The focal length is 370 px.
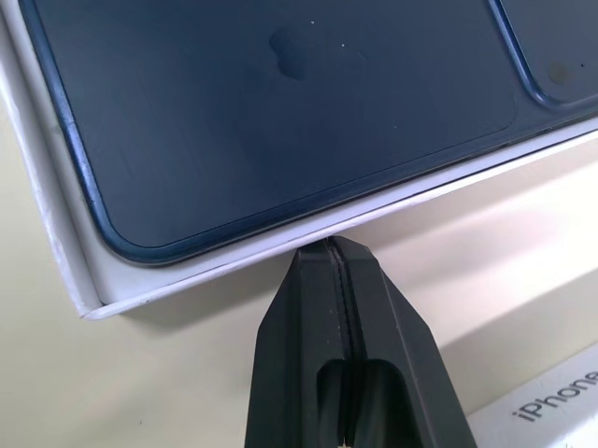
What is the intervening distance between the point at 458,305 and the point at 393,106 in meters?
0.07

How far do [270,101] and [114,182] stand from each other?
4.2 cm

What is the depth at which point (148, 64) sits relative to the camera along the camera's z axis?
89 mm

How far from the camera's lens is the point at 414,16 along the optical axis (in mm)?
101

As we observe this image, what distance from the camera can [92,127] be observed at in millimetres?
86

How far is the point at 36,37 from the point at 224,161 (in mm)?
53

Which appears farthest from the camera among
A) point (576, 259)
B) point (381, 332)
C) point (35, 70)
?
point (576, 259)

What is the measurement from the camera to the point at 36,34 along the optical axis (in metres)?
0.09

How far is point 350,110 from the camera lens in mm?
95

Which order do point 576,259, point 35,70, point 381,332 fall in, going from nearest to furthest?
point 381,332, point 35,70, point 576,259

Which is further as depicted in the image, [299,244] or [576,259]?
[576,259]

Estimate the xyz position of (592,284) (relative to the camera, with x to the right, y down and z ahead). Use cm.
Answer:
(10.9, 2.2, 13.3)

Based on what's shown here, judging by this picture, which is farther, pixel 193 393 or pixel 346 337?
pixel 193 393

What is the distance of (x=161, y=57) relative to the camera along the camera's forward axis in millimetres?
89

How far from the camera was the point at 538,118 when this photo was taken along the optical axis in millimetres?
105

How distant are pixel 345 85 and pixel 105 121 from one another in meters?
0.06

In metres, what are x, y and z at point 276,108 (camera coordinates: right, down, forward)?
(-0.005, -0.029, 0.092)

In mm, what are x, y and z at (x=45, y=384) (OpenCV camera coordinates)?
(-65, 42, 95)

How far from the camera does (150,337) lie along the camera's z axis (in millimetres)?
99

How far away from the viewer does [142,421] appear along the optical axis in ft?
0.32

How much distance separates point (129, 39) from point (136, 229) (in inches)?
1.84
